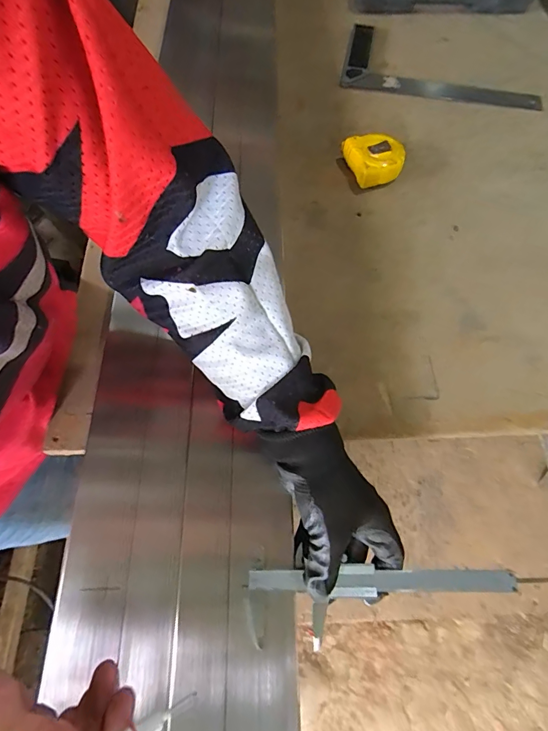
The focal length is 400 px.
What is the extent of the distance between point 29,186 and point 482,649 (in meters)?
1.361

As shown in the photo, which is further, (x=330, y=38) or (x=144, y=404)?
(x=330, y=38)

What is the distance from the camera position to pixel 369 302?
20.17 inches

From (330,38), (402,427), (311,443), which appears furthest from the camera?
(330,38)

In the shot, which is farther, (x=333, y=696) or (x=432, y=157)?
(x=333, y=696)

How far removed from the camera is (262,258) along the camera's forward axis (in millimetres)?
305

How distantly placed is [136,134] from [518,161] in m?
0.639

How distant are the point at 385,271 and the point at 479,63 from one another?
0.534 m

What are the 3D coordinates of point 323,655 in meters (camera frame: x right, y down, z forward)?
(0.125, 0.722, 1.091)

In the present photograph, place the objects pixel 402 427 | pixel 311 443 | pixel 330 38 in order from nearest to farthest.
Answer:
pixel 311 443
pixel 402 427
pixel 330 38

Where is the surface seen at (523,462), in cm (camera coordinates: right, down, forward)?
(71.4, 26.9, 117.4)

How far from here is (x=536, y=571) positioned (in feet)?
3.462

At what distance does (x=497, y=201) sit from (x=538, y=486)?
912 mm

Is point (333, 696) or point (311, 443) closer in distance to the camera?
point (311, 443)

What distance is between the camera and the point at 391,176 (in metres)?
0.562

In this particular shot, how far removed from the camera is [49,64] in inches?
6.76

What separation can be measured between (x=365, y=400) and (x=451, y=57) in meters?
0.719

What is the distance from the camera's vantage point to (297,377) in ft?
1.049

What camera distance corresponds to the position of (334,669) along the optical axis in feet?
3.576

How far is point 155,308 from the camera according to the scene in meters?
0.314

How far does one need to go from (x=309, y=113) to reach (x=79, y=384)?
0.573m

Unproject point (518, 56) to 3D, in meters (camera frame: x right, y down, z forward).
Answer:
(0.463, -0.588, 0.695)

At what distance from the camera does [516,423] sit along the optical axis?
0.455 m
